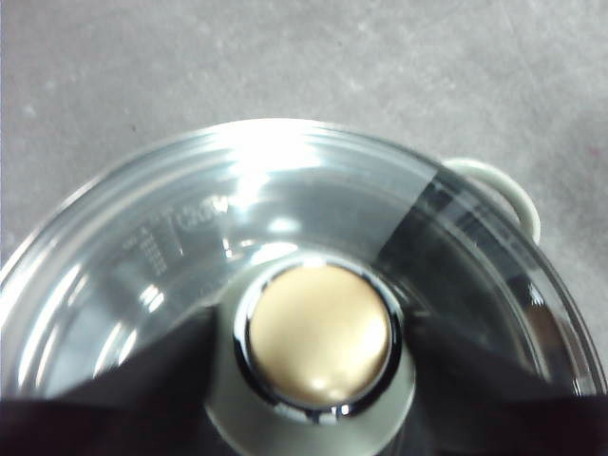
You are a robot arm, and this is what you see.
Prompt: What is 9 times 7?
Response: 63

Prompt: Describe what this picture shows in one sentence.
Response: A close-up from above of a clear glass lid with a metal rim and a tan-topped knob, sitting on a pot with a pale side handle on a mottled grey surface.

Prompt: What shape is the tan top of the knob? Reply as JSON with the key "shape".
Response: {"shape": "round"}

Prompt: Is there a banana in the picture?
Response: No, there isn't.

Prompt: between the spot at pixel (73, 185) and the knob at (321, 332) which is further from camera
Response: the spot at pixel (73, 185)

